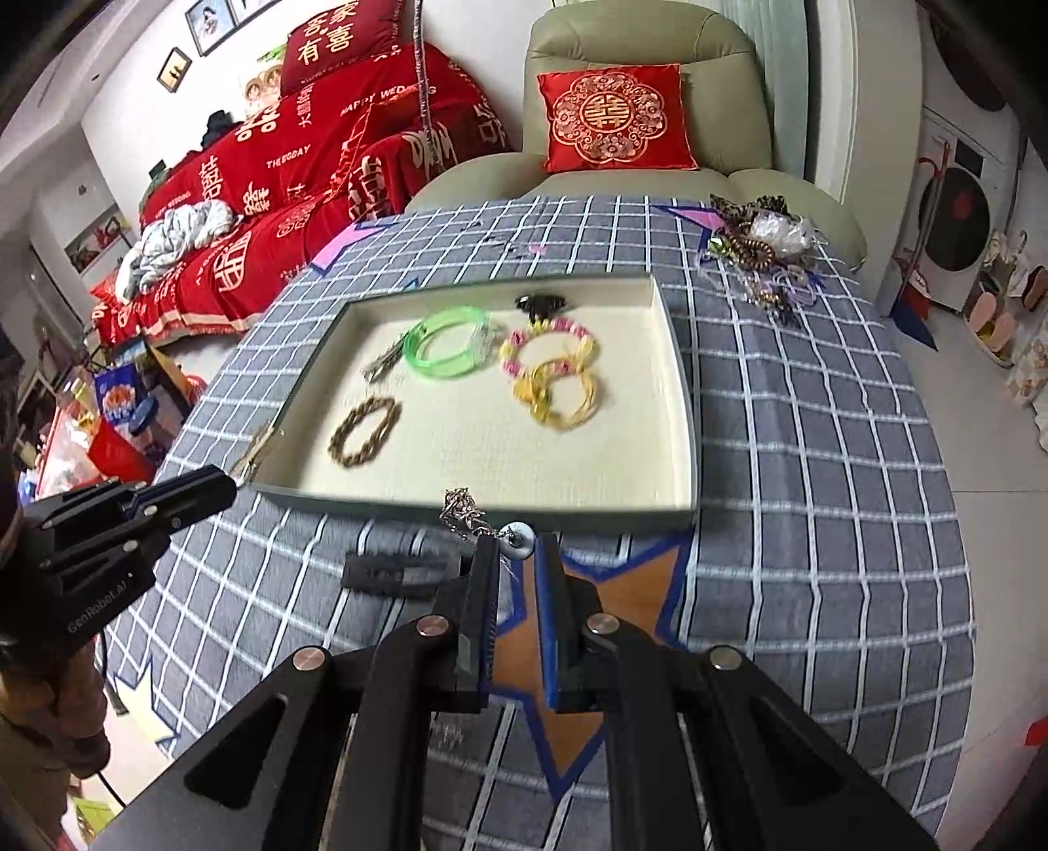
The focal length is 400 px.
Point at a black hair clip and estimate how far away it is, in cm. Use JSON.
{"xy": [540, 306], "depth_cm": 32.6}
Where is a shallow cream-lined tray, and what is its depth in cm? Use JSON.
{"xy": [623, 470], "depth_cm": 23.8}
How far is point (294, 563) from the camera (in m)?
0.242
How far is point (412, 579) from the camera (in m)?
0.216
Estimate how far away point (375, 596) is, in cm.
22.0
